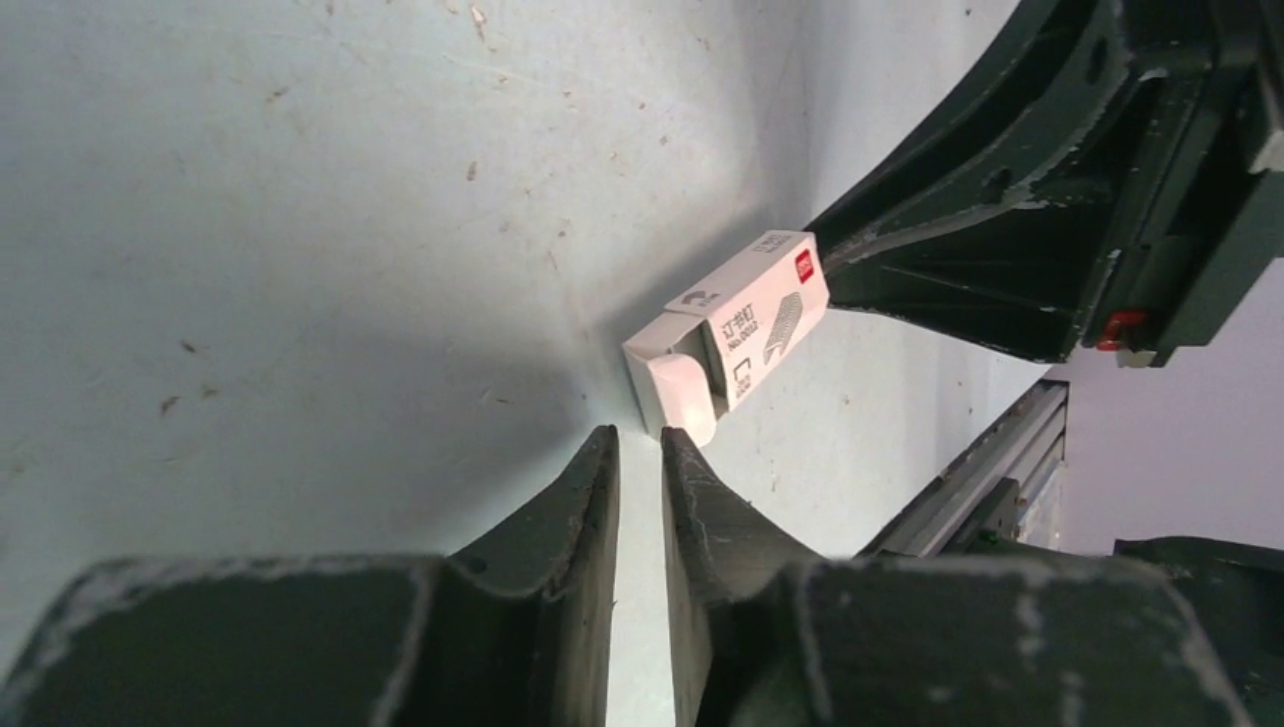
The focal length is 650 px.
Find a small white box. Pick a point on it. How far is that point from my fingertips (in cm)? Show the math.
Where the fingertips would meet: at (638, 443), depth ≈ 14.9 cm
Small white box: at (729, 329), depth ≈ 16.4 cm
Ahead = object depth - fingertip depth = 16.4 - 14.9 = 1.5 cm
Right of the fingertips ≈ 2.3 cm
Down from the fingertips ≈ -2.7 cm
Total distance = √(ahead² + right² + down²) = √(1.5² + 2.3² + (-2.7)²) = 3.9 cm
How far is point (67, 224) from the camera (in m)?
0.083
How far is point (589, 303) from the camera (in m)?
0.153
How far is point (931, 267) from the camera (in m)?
0.180
